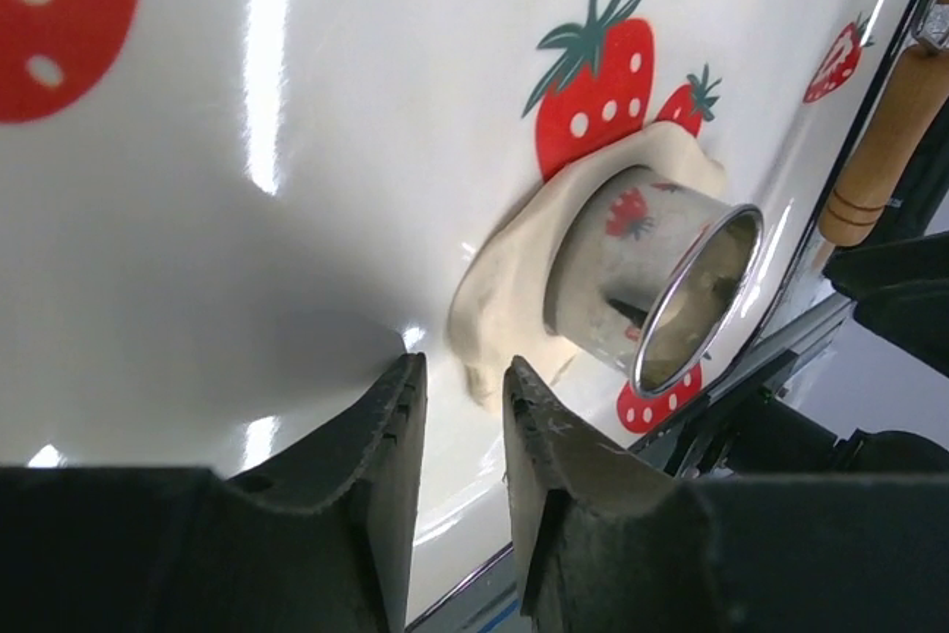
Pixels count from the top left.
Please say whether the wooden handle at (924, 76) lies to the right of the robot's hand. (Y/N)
Y
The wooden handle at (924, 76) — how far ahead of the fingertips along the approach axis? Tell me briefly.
20.4cm ahead.
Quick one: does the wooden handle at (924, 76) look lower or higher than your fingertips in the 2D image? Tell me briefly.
In the 2D image, the wooden handle at (924, 76) appears higher than the fingertips.
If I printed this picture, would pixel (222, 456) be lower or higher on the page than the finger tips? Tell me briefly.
In the picture, pixel (222, 456) appears lower than the finger tips.
